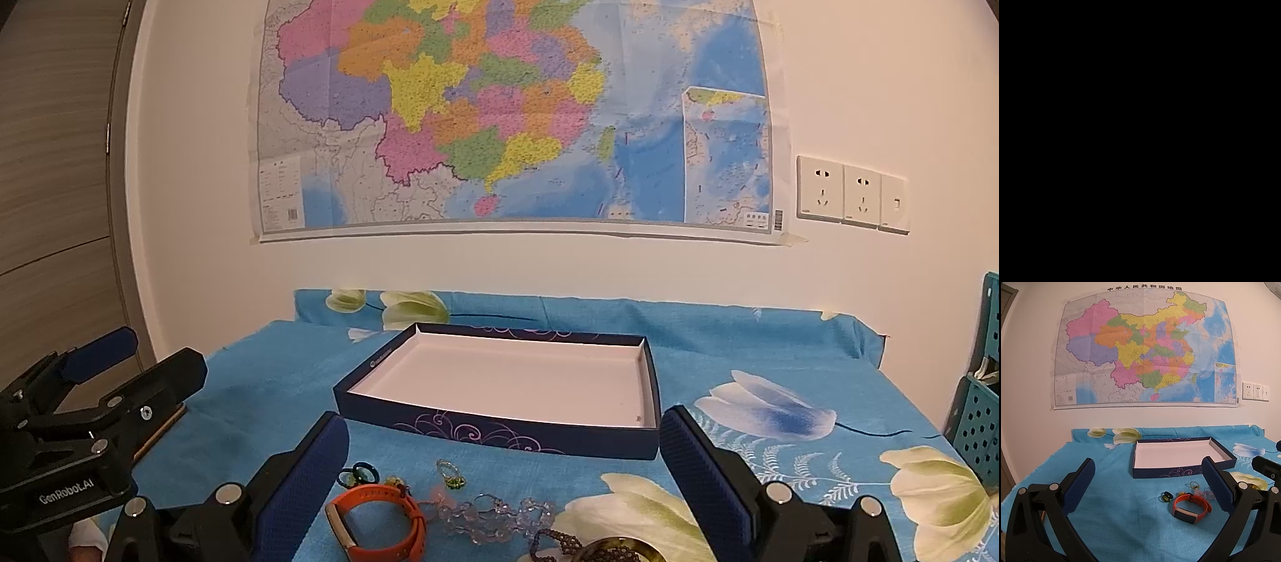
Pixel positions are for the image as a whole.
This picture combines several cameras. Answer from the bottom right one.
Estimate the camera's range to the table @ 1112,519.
I'd estimate 187 millimetres.
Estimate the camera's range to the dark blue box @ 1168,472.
I'd estimate 304 millimetres.
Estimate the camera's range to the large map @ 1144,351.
I'd estimate 496 millimetres.
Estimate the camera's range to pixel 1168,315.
I'd estimate 448 millimetres.
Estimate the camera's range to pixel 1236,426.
I'd estimate 545 millimetres.
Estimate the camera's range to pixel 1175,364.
I'd estimate 502 millimetres.
